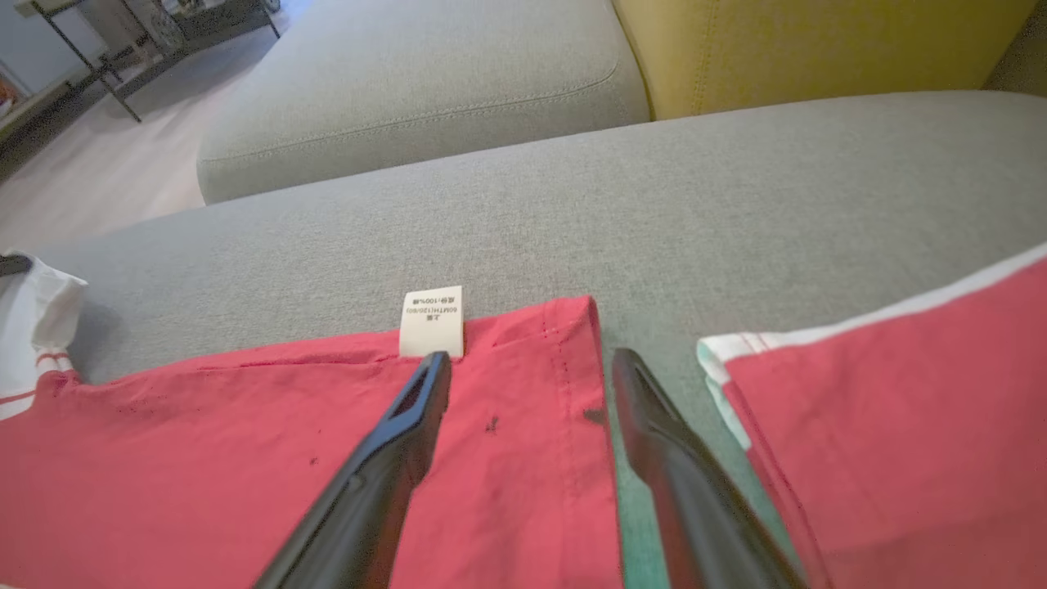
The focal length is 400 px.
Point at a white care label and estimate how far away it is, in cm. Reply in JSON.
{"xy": [431, 321], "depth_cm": 17.1}
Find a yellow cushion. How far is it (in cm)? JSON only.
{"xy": [817, 41], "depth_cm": 32.1}
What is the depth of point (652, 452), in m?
0.078
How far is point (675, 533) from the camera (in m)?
0.067
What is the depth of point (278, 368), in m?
0.176
